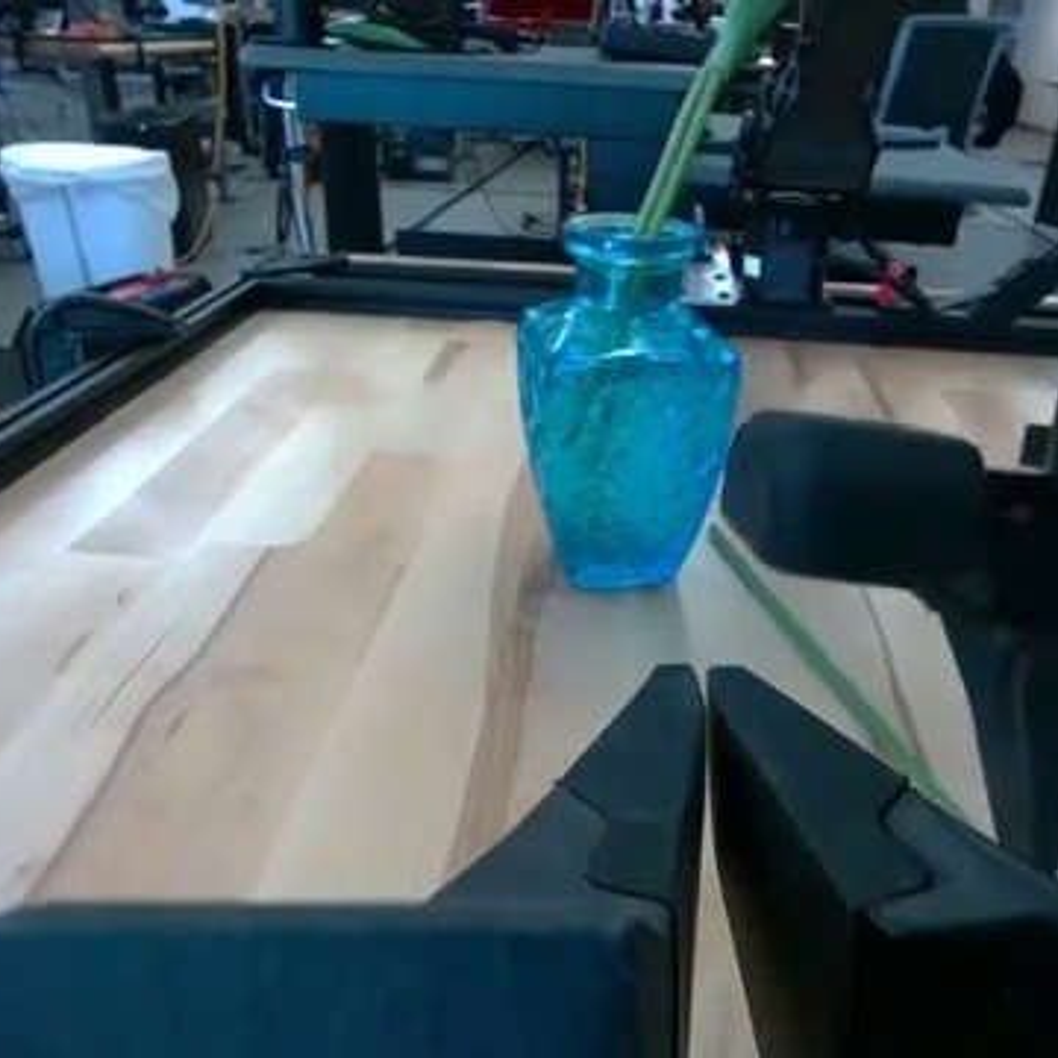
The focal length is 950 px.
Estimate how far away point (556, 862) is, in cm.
6.2
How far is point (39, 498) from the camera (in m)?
0.391
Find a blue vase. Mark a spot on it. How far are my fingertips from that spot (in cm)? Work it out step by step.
Where the fingertips would meet: at (708, 704), depth ≈ 11.0 cm
Blue vase: at (627, 365), depth ≈ 30.1 cm
Ahead = object depth − fingertip depth = 30.1 − 11.0 = 19.1 cm
Right of the fingertips ≈ -0.8 cm
Down from the fingertips ≈ -7.3 cm
Distance = √(ahead² + right² + down²) = √(19.1² + (-0.8)² + (-7.3)²) = 20.5 cm
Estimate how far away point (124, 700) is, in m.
0.281
